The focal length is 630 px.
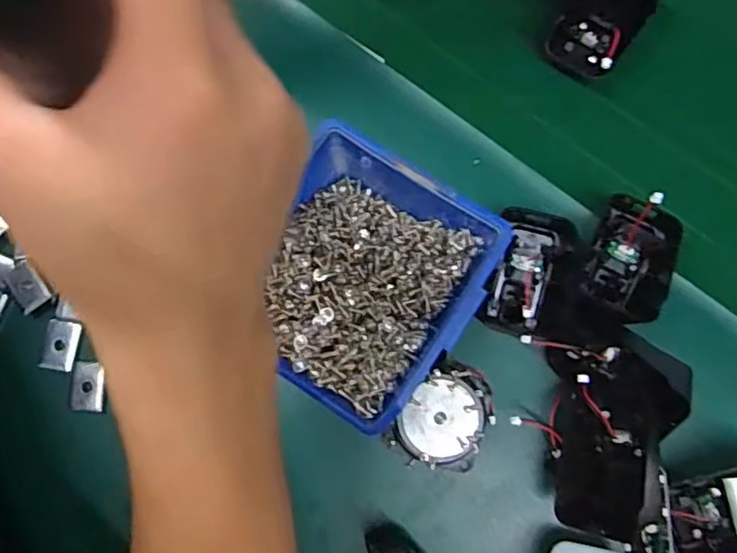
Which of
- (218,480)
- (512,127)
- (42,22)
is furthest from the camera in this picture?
(512,127)

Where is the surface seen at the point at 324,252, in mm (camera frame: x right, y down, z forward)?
(-23, -13, 329)

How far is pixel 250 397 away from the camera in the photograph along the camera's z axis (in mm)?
205

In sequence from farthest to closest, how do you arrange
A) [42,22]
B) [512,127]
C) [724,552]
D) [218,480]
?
1. [512,127]
2. [724,552]
3. [218,480]
4. [42,22]

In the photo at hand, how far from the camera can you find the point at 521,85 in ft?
1.274

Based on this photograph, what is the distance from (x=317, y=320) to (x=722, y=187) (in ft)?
0.822

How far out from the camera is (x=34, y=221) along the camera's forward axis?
159 millimetres

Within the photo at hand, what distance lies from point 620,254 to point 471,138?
108 mm

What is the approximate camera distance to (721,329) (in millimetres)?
343

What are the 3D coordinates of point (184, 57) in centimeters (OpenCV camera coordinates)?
(-4.2, -5.0, 14.2)

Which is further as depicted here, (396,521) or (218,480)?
(396,521)

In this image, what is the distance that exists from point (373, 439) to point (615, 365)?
137 mm

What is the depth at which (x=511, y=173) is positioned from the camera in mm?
366

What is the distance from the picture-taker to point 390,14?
39.6 centimetres

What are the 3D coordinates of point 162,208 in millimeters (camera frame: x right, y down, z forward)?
(-51, -17, 154)

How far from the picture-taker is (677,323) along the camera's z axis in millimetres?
348

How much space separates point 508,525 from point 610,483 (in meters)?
0.061

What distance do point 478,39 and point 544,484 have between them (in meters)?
0.267

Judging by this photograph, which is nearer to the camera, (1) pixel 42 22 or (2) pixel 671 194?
(1) pixel 42 22

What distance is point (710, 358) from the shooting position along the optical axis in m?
0.346

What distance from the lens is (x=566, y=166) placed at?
381 mm

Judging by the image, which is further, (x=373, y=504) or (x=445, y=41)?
(x=445, y=41)
